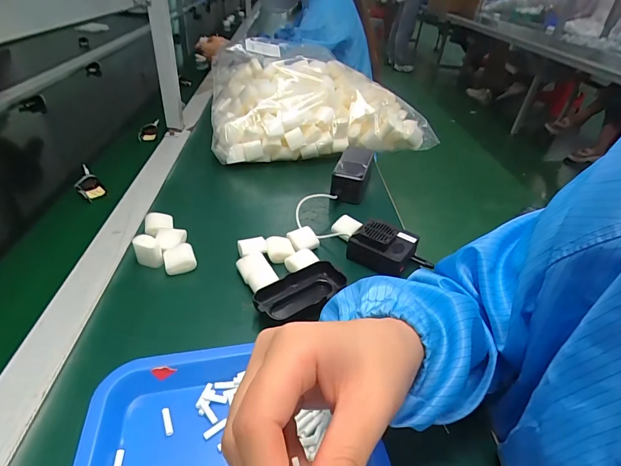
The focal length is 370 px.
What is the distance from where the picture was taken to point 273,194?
26.28 inches

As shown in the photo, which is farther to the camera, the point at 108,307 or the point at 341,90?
the point at 341,90

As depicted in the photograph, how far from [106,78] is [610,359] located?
1.57 meters

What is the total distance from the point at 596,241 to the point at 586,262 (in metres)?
0.01

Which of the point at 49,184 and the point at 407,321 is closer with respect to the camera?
the point at 407,321

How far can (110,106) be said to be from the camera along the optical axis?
55.38 inches

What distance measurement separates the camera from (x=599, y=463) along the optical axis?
19.7 cm

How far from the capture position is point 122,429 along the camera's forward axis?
0.30 metres

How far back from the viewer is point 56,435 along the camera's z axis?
0.31 metres

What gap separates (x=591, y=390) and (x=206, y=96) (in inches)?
41.95

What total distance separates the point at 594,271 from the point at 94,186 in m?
0.68

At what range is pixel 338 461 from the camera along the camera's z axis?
13.0 cm

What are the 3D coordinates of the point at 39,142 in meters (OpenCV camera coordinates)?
(-1.103, -0.368, 1.496)

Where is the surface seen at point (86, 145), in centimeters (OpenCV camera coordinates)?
(-94.4, -36.8, 155.0)

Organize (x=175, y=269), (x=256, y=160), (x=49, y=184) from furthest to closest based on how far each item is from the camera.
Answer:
(x=49, y=184) > (x=256, y=160) > (x=175, y=269)

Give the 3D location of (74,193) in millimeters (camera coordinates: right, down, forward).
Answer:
(-387, -65, 605)

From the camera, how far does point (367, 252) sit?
48.8 centimetres

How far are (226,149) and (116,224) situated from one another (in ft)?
0.79

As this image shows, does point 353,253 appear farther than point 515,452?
Yes

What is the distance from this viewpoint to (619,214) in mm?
209

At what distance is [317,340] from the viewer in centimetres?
15.5

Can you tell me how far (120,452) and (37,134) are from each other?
5.282ft

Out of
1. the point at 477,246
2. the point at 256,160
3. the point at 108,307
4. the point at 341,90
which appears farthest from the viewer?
the point at 341,90
